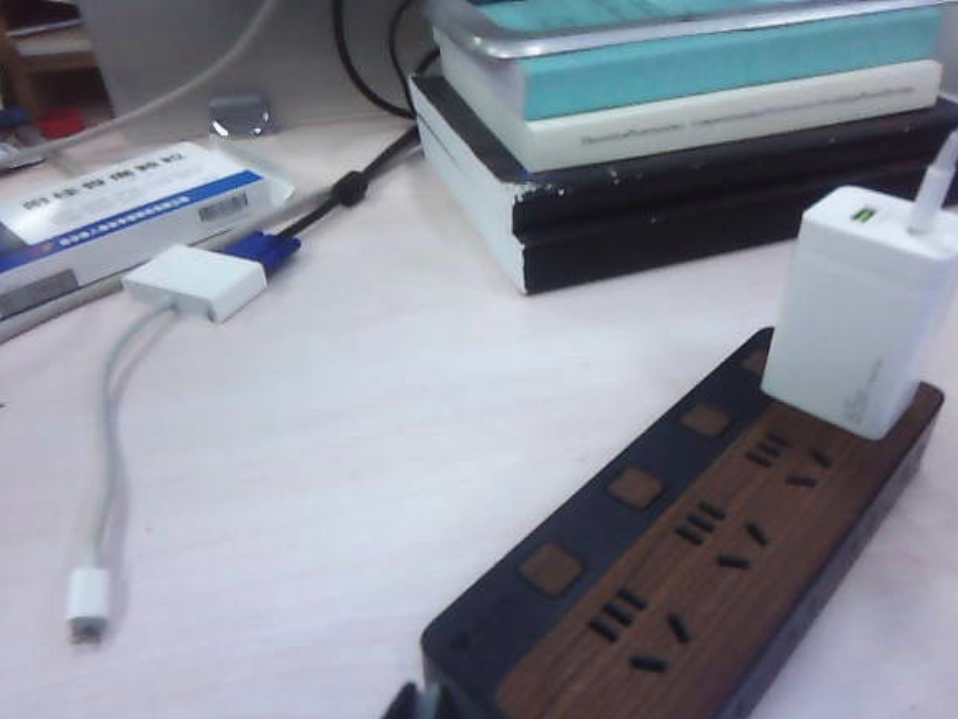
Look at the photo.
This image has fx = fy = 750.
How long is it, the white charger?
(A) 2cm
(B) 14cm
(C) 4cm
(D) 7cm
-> (D)
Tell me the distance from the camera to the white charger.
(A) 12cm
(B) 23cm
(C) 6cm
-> (B)
